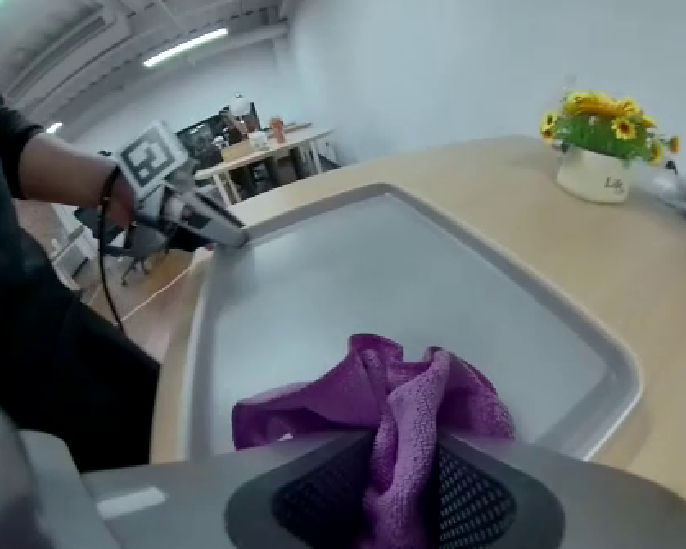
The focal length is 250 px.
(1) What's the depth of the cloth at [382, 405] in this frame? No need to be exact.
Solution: 9 cm.
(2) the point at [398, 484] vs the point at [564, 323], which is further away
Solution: The point at [564, 323].
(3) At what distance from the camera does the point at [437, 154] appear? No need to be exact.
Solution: 56 cm.
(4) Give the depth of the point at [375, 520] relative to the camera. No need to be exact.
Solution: 7 cm.
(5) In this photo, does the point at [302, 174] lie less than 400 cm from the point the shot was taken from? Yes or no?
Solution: Yes.
